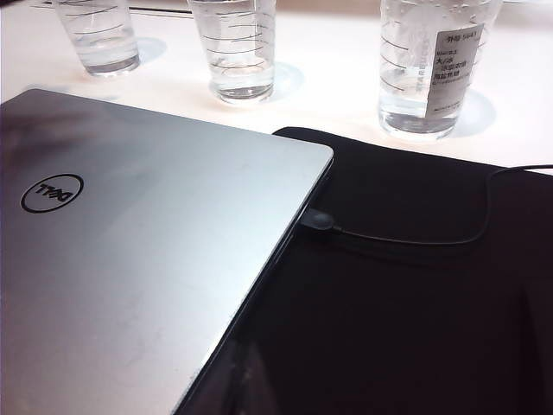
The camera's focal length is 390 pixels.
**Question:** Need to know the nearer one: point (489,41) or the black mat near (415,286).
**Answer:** the black mat near (415,286)

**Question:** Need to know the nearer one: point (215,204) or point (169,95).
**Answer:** point (215,204)

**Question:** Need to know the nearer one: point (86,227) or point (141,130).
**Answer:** point (86,227)

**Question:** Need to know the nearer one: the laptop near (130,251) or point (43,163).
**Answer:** the laptop near (130,251)

